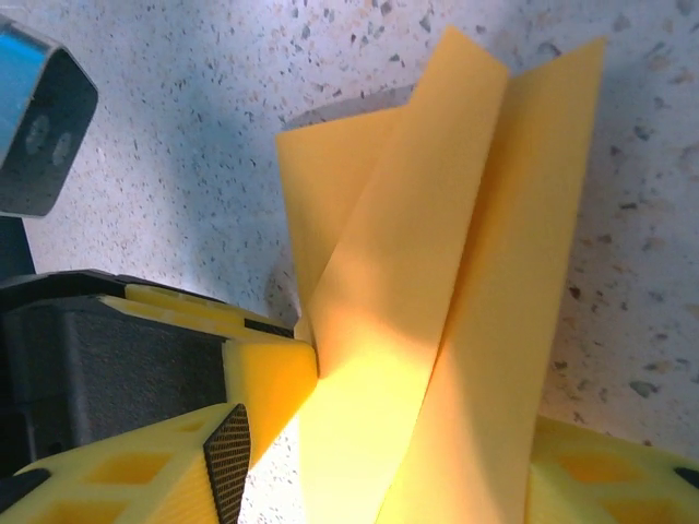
The depth of the surface at [193, 83] is 168 mm.
As the crow flies, the surface at [182, 55] to the surface at [368, 190] is 114 mm.
The distance from the surface at [193, 83] to the surface at [101, 122] is 119 mm.
The distance separating the surface at [107, 402] and the surface at [447, 111] is roughly 98 mm.
